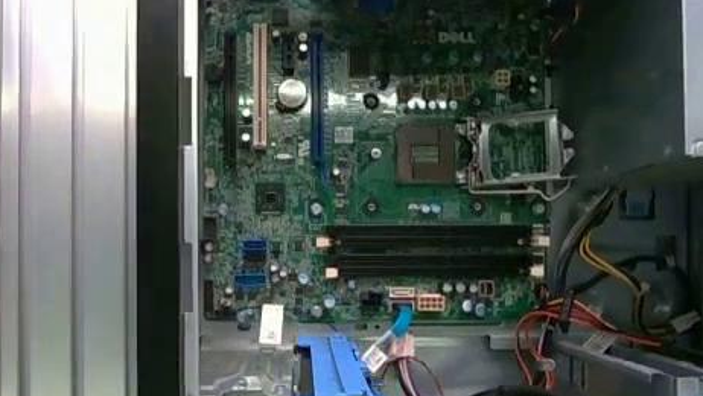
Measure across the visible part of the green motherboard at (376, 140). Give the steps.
Actual size ≈ 21.5 cm
Edge pixels: (371, 321), (381, 18)
Size in the image = √((381 - 371)² + (321 - 18)²) = 303 px
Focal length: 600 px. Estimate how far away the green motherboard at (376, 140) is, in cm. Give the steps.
Distance from the camera = focal length · actual size / size in the image = 600 · 21.5 / 303 = 42.6 cm
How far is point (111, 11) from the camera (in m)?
0.447
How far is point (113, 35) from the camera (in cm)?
44.7
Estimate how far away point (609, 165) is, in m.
0.357
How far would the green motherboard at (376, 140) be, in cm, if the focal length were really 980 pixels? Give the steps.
Distance from the camera = focal length · actual size / size in the image = 980 · 21.5 / 303 = 69.5 cm
